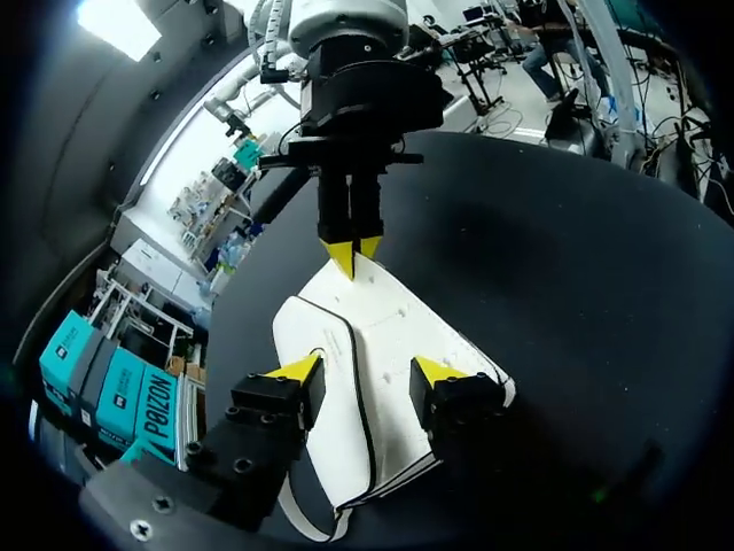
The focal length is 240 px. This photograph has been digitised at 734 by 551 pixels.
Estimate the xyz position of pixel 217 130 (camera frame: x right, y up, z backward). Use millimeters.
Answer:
(-2800, 2687, -3335)

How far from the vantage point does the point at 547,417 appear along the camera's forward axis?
9.7cm

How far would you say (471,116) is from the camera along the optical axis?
5.080ft

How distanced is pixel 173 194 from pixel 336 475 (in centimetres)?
536.4

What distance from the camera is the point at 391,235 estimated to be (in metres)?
0.29

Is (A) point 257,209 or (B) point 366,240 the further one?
(A) point 257,209

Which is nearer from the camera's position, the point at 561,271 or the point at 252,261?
the point at 561,271

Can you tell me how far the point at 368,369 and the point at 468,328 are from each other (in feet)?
0.27

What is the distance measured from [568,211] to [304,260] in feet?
1.23

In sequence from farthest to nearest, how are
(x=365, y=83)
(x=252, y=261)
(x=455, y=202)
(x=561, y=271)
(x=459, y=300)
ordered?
(x=252, y=261) > (x=455, y=202) > (x=459, y=300) > (x=561, y=271) > (x=365, y=83)

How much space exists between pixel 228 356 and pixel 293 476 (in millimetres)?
315

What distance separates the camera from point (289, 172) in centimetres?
98.1

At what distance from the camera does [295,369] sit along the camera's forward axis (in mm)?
104

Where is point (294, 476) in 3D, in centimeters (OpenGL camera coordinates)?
(-7.5, -21.2, -17.8)

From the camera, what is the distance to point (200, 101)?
279.2cm

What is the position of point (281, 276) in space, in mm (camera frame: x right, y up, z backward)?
(-156, -5, -428)

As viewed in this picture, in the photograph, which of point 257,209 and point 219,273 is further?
point 219,273

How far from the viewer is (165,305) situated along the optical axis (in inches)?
111.86

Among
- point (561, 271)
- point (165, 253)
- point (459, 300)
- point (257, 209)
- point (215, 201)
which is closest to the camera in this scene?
point (561, 271)

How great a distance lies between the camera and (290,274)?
40.4cm

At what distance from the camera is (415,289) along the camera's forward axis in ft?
0.73

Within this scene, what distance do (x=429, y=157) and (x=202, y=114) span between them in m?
5.08

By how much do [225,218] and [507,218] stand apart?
4.79 meters
